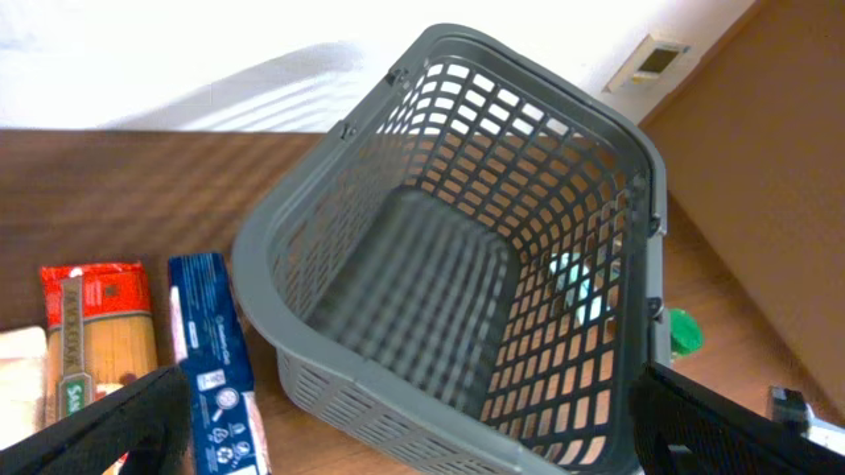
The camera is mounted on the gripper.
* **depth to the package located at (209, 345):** 0.40 m
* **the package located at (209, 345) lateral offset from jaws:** left 0.20 m
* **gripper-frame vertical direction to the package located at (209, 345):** down
